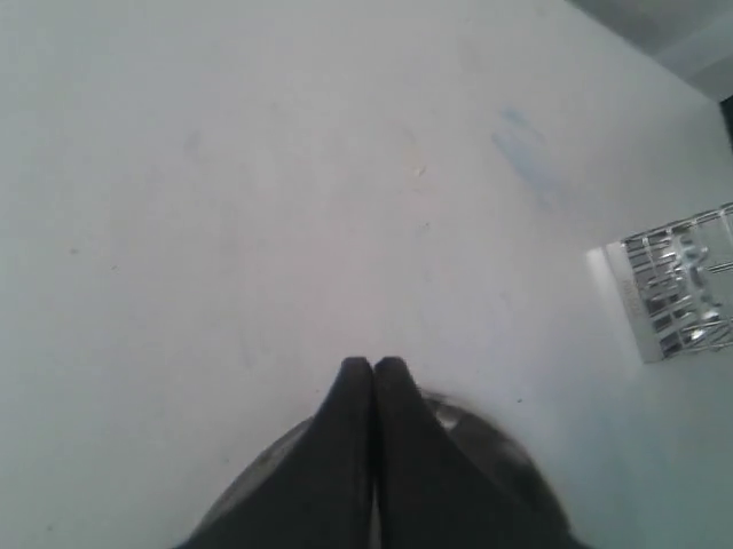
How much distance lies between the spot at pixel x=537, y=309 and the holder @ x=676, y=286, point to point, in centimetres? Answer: About 19.2 centimetres
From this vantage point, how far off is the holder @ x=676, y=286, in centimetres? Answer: About 49.6 centimetres
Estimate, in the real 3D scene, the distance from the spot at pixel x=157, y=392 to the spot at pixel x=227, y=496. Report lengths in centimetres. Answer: About 4.7 centimetres
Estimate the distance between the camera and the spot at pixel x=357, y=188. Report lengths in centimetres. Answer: About 31.3 centimetres
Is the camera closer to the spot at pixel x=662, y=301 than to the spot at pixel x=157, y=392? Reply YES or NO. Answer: NO
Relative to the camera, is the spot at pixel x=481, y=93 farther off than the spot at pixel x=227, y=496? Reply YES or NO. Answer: YES
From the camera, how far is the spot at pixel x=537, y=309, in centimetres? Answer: About 38.3 centimetres
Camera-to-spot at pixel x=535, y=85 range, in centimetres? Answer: About 48.6 centimetres
